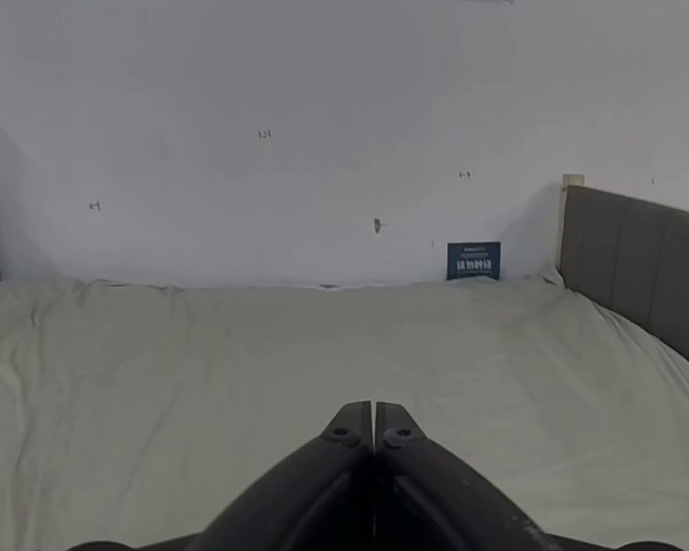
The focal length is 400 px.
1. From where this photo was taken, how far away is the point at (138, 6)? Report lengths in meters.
1.005 meters
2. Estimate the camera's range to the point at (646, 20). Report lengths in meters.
0.940 meters
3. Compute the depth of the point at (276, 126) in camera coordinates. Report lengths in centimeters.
112.2 centimeters
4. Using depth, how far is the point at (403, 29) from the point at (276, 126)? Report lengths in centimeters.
47.9 centimeters
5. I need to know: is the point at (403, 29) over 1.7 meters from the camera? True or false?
false
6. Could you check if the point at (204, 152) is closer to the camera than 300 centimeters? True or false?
true
